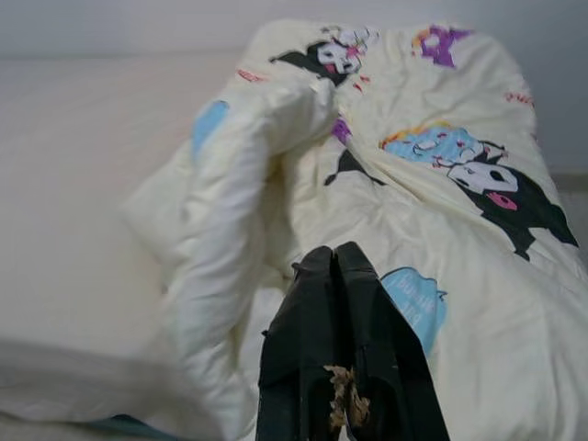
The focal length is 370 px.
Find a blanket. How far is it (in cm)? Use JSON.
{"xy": [389, 141], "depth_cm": 60.0}
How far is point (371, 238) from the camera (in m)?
0.388
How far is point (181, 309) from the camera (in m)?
0.324
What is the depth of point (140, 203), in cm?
49.8
